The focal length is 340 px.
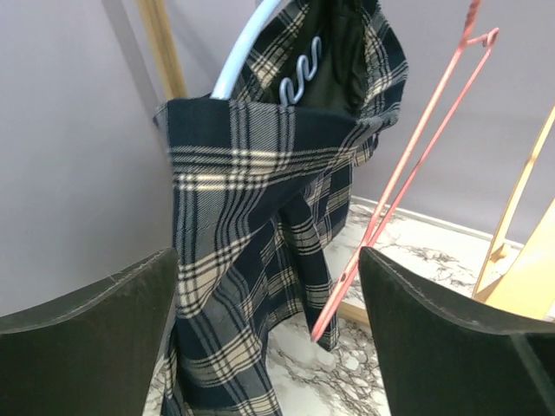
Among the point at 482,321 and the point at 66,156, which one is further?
the point at 66,156

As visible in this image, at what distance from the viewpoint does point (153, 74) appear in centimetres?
39.3

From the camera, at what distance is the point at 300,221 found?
334 millimetres

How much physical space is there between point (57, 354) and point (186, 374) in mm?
203

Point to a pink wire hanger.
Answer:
(402,165)

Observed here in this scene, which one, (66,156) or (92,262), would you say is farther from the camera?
(92,262)

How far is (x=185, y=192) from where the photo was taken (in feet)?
0.608

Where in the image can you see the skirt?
[251, 225]

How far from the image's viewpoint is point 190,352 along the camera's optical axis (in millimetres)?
234

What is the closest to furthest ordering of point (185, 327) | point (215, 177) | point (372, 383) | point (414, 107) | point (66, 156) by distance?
point (215, 177) < point (185, 327) < point (66, 156) < point (372, 383) < point (414, 107)

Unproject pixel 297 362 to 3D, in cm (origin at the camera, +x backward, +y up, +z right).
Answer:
(-56.6, -25.2, 2.9)

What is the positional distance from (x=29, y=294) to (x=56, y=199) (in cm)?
9.7

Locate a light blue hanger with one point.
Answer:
(245, 52)

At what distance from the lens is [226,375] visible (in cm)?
26.3

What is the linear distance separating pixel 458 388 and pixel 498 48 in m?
0.581

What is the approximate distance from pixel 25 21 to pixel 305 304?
1.246ft

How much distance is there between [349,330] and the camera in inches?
23.52

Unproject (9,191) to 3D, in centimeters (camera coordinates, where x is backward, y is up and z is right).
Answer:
(-28.3, 1.8, -22.8)

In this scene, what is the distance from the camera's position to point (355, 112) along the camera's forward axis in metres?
0.340

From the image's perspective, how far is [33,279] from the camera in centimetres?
32.9
